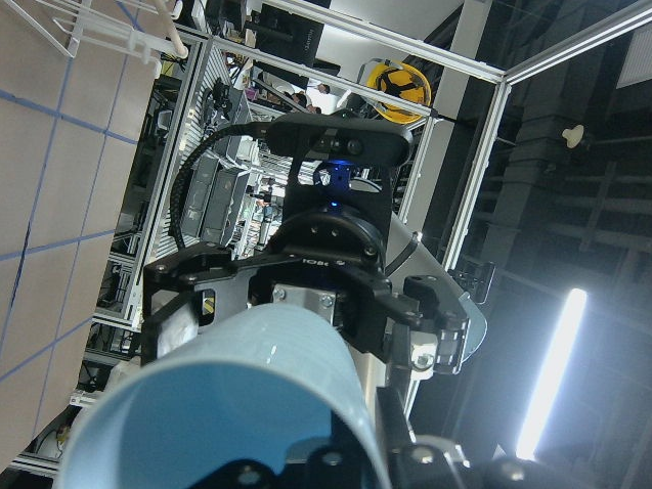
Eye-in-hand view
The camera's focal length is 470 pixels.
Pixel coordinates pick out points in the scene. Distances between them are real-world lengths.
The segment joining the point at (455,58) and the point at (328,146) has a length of 117.0 cm.
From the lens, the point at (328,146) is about 27.8 cm away.
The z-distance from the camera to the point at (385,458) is 12.0 cm.
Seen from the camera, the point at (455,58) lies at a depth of 129.8 cm.
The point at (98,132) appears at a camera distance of 97.7 cm.
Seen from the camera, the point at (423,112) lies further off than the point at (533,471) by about 177.2 cm.
